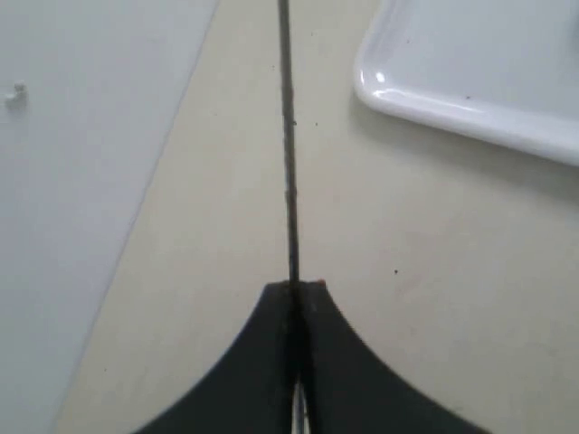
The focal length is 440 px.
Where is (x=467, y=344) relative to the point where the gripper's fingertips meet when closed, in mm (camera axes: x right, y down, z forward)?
(77, 33, 76)

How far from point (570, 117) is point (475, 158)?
0.136 ft

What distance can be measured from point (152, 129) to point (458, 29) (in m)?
0.273

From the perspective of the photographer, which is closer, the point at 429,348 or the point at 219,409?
the point at 219,409

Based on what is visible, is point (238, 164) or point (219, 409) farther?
point (238, 164)

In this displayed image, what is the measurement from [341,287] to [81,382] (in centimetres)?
28.4

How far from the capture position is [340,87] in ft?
0.947

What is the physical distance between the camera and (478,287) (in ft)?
0.652

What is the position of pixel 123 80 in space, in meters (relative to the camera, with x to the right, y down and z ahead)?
(-0.137, -0.098, 0.376)

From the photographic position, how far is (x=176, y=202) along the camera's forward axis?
1.239 ft

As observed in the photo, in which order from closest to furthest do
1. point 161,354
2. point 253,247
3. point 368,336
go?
point 368,336
point 253,247
point 161,354

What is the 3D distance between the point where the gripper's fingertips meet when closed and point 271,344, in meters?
0.035

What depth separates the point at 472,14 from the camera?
0.237m

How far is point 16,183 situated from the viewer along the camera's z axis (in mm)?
340

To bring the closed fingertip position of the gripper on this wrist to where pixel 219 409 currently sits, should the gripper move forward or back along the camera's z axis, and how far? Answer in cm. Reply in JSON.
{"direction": "back", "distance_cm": 5.5}

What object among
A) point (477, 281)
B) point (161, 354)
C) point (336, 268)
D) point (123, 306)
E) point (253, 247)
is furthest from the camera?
point (123, 306)

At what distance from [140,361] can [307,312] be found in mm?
298

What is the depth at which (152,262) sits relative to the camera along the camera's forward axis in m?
0.377

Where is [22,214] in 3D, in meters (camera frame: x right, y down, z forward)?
(-0.206, 0.014, 0.349)

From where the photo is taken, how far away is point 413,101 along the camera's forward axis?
0.242 metres

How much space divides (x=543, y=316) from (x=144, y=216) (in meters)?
0.326

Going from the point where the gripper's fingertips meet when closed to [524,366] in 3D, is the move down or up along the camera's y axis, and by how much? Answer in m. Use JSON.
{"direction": "down", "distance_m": 0.036}

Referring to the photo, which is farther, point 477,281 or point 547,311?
point 477,281

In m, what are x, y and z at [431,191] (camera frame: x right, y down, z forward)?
(0.073, -0.003, 0.226)

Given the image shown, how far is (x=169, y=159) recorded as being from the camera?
0.405 m

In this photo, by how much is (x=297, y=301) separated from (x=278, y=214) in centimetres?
19.2

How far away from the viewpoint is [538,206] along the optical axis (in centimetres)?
19.2
